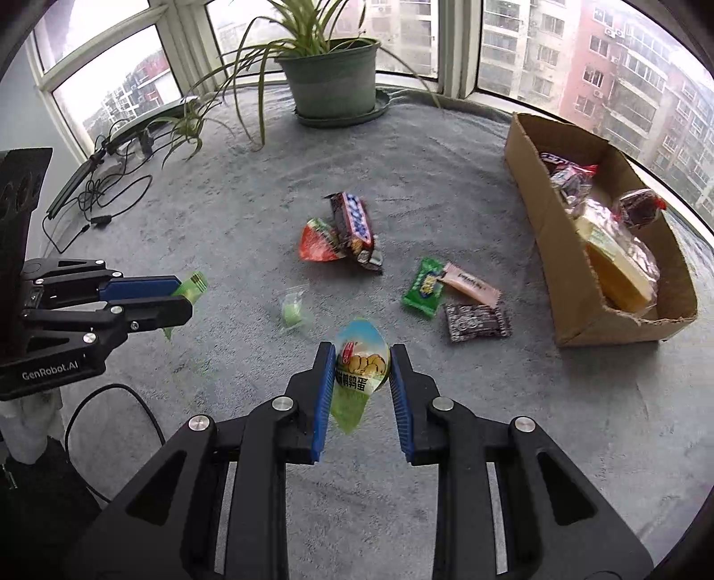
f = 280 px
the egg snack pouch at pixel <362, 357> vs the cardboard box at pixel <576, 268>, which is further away The cardboard box is the more distant one.
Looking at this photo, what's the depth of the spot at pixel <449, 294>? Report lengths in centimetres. Around 19 cm.
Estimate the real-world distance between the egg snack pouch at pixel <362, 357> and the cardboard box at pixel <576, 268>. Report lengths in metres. Looks like 0.15 m.
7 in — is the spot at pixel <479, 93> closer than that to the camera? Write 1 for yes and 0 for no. 0
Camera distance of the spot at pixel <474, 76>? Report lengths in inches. 13 in from the camera.
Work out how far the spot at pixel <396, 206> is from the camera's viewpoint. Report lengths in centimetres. Close to 25 cm.
